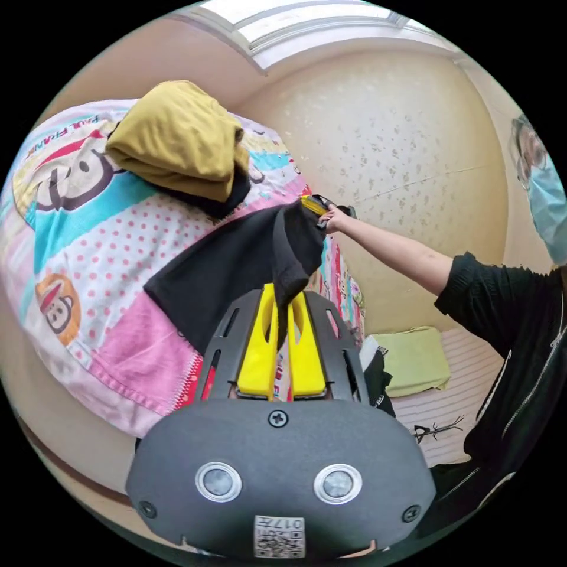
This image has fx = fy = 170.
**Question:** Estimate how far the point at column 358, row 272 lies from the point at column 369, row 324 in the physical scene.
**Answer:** 4.1 ft

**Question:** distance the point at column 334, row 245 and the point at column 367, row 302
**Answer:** 4.1 ft

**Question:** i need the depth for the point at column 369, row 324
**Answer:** 9.5 ft

